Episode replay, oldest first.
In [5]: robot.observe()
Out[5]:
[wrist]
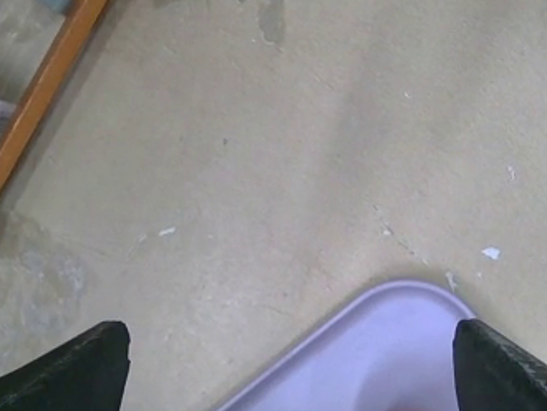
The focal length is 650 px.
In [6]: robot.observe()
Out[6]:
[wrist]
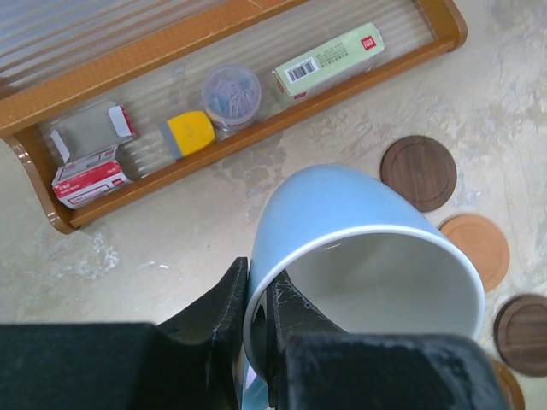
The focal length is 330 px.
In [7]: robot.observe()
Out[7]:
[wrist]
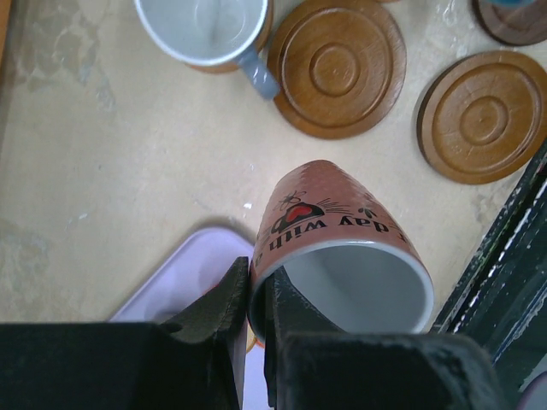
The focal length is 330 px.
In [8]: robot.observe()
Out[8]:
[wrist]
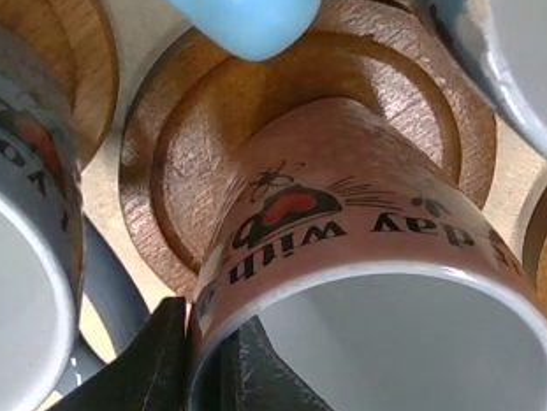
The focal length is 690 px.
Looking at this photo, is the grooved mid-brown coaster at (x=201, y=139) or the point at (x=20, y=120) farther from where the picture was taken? grooved mid-brown coaster at (x=201, y=139)
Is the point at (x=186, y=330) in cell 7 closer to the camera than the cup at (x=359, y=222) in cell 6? Yes
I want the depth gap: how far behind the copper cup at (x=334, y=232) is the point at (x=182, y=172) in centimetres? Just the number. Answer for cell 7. 19.0
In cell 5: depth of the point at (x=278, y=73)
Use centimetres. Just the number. 31.4
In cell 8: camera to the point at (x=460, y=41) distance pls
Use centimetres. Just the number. 7.9
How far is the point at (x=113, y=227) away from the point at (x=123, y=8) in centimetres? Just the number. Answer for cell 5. 11.1
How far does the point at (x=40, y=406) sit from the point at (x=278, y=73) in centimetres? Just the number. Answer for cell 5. 23.5
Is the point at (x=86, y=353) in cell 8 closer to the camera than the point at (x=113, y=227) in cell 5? Yes
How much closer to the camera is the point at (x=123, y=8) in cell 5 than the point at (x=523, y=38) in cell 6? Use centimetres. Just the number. 7.3
